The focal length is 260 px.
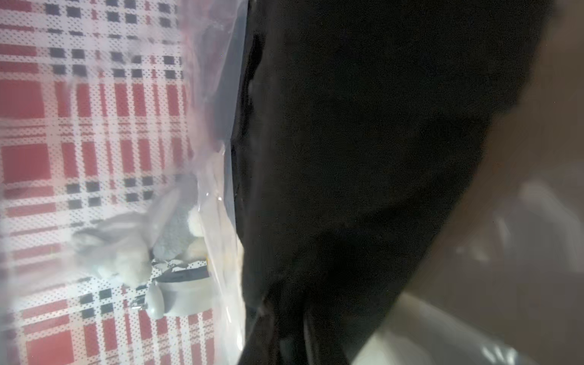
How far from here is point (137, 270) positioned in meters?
0.422

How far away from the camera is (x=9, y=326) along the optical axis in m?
0.494

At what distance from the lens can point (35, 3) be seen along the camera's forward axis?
1.519 feet

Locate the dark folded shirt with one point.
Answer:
(355, 101)

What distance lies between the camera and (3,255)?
48.1 centimetres

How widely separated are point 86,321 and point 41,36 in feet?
1.792

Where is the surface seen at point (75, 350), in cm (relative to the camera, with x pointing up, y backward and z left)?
(-32.6, -54.4, 45.4)

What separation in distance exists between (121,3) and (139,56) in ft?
0.345

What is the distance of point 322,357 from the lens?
0.213 feet

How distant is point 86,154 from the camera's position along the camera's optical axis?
521 mm

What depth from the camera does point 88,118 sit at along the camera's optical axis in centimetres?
51.8

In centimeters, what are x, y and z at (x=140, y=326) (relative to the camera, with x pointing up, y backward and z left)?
(-30.6, -59.6, 34.8)

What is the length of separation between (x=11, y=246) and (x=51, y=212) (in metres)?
0.082

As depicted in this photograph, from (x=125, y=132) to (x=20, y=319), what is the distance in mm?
389

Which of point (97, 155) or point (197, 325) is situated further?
point (197, 325)

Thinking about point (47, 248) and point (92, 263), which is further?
point (47, 248)

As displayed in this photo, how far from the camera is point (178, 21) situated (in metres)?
0.574

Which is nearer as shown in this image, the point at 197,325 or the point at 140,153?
the point at 140,153
